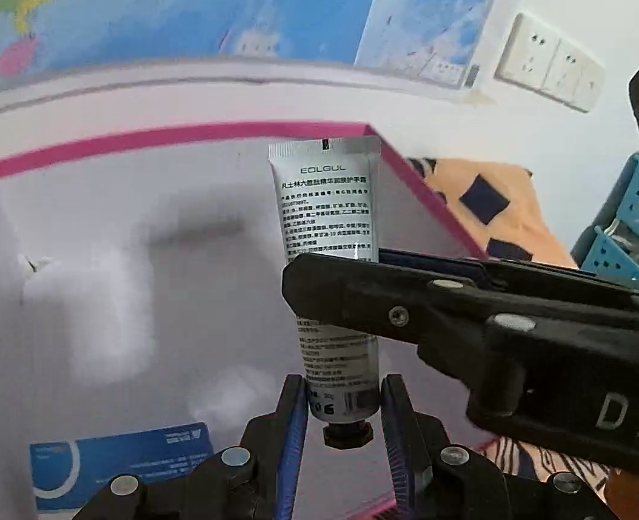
[request] Please tell me the depth of point (510, 486) as seen from the camera. I need it in centimetres. Roughly is fine.
[reply] From where the picture was taken, point (510, 486) is about 6 centimetres away.
[request] the camera and point (314, 305) less than 16 centimetres apart?
[reply] yes
[request] is point (399, 170) closer than 10 centimetres to the camera
[reply] no
[request] am i right that point (51, 171) is further from camera than point (327, 272)
[reply] yes
